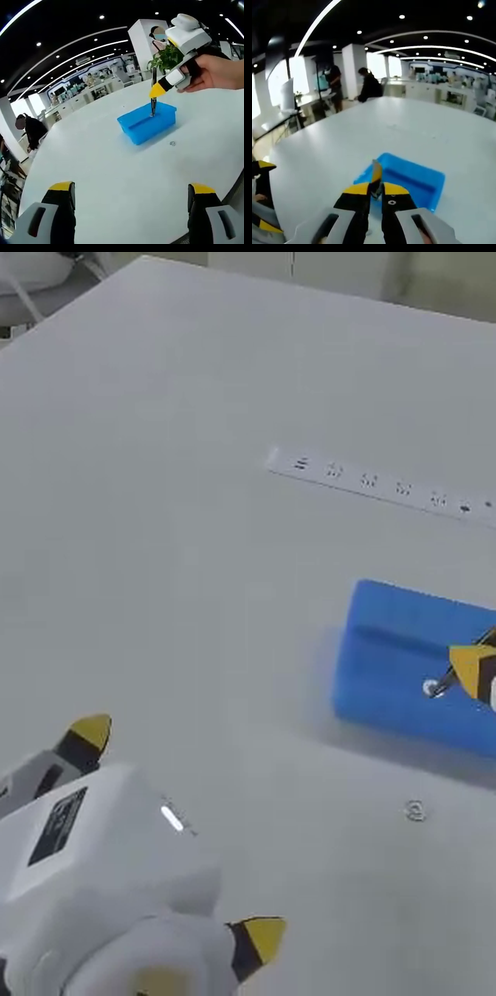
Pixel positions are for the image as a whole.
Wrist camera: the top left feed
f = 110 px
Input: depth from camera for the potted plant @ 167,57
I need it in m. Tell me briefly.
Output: Along the camera's viewing axis, the potted plant @ 167,57 is 0.564 m out.
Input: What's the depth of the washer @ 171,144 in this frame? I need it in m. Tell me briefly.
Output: From where the picture was taken, the washer @ 171,144 is about 0.257 m away.
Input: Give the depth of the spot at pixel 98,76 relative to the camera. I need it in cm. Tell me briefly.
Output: The range from the camera to the spot at pixel 98,76 is 463.2 cm.
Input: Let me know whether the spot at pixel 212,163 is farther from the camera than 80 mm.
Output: Yes.
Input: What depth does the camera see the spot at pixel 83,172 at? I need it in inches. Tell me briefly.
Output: The camera sees the spot at pixel 83,172 at a depth of 10.9 in.
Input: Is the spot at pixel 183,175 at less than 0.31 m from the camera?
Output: Yes.
